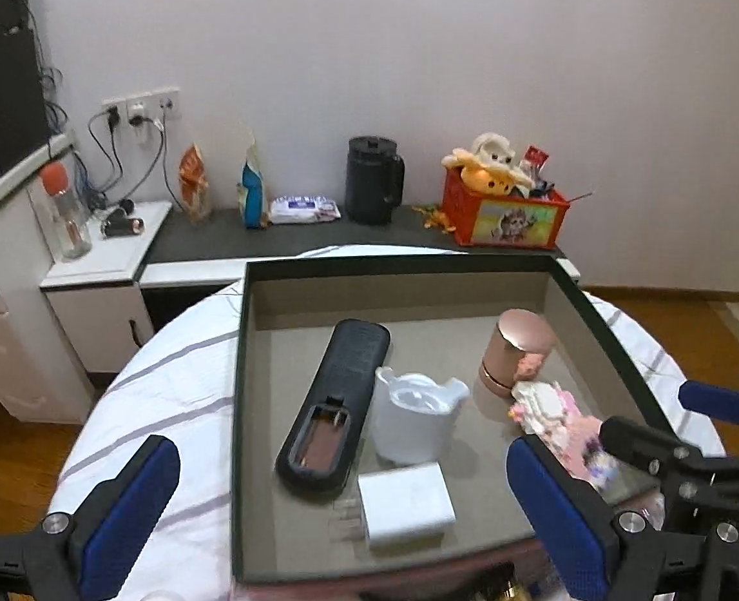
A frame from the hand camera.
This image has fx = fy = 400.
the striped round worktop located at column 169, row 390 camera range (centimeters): 26.5
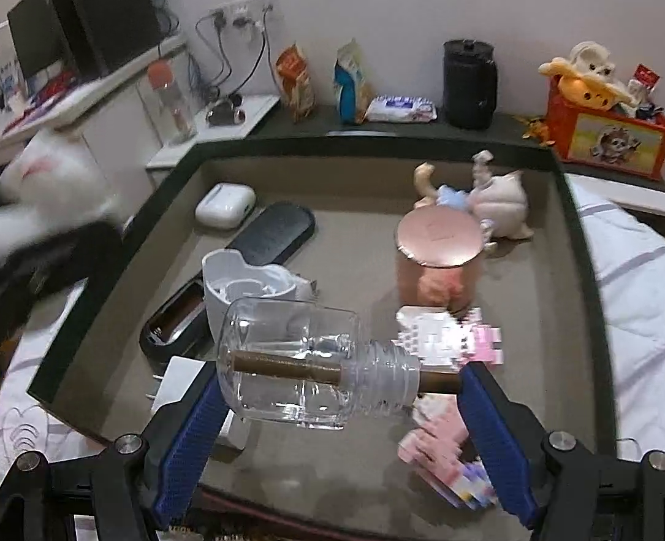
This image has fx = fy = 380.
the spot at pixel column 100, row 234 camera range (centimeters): 10.5
